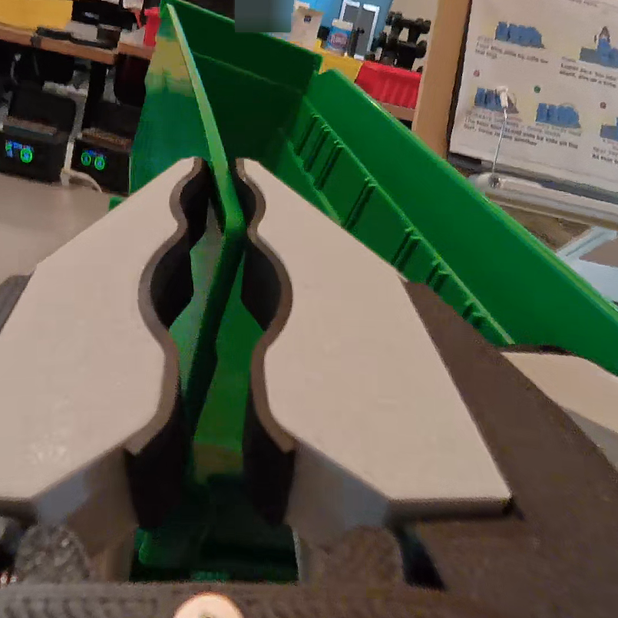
range to the spot at pixel (304, 67): 347 mm.
depth at the spot at pixel (243, 61): 341 mm.
the spot at pixel (482, 420) camera depth: 79 mm.
depth of the long green bin seen at (400, 179): 249 mm.
the spot at pixel (349, 372) range from camera: 82 mm.
range to the spot at pixel (314, 114): 328 mm.
